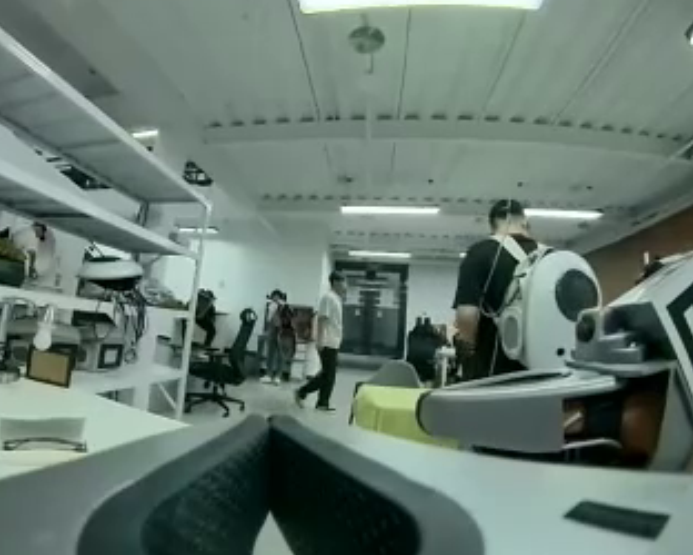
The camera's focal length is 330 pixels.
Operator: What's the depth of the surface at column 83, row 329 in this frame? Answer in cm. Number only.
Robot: 139.4
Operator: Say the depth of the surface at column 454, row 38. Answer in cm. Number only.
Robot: 193.5
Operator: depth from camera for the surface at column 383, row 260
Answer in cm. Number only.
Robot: 534.6
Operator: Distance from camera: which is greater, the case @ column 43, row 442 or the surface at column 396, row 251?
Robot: surface at column 396, row 251
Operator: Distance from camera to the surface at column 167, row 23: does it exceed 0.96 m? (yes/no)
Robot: Yes
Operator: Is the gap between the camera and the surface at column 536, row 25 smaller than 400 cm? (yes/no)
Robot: Yes
